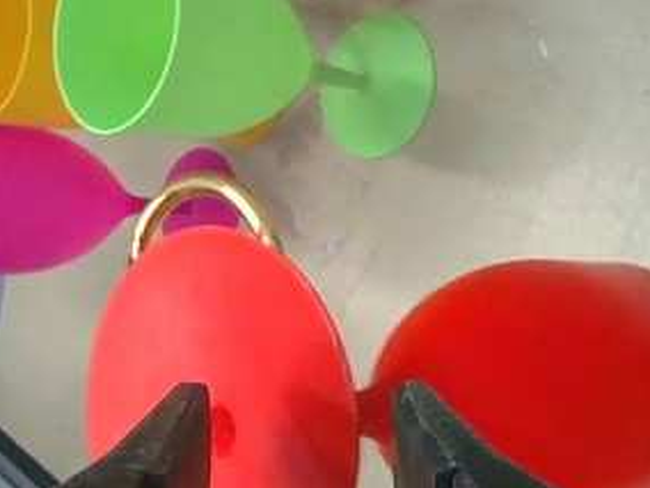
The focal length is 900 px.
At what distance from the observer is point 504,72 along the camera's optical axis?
42.6 cm

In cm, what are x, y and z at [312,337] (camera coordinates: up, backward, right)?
(-1.6, -15.2, -0.2)

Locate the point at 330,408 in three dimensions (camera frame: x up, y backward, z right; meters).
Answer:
(-0.028, -0.150, 0.001)

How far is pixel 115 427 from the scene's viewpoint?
7.16 inches

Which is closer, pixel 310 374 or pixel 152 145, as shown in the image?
pixel 310 374

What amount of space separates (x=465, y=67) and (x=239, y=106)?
126mm

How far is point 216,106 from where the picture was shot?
1.187 feet

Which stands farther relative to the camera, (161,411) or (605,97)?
(605,97)

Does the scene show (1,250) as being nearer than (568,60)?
No

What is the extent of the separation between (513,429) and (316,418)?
7.0 cm

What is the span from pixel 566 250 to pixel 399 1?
0.518ft

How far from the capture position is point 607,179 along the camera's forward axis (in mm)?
392

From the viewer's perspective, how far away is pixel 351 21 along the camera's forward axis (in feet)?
1.60

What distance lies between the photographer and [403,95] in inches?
18.13

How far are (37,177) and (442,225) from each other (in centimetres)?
20.1

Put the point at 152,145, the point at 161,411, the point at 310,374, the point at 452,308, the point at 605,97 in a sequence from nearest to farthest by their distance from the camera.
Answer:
the point at 161,411 < the point at 310,374 < the point at 452,308 < the point at 605,97 < the point at 152,145

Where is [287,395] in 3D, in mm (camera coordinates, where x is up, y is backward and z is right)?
(-26, -155, -7)

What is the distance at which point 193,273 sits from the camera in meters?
0.17

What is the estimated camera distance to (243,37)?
354 mm

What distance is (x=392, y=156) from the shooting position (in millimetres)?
469

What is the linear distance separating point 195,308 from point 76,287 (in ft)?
1.70

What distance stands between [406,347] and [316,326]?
2.69 inches

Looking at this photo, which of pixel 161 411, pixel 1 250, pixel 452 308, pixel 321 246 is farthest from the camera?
pixel 321 246
